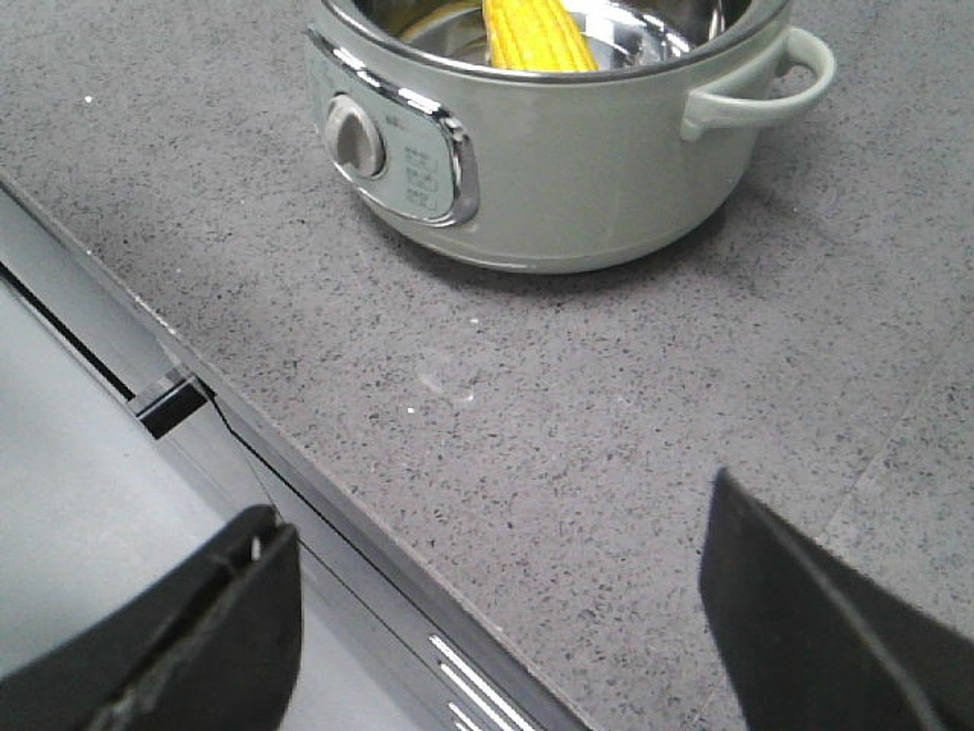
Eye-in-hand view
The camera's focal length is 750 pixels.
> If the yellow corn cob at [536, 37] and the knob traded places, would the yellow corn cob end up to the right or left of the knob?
left
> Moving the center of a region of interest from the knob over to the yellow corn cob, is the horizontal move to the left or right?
right
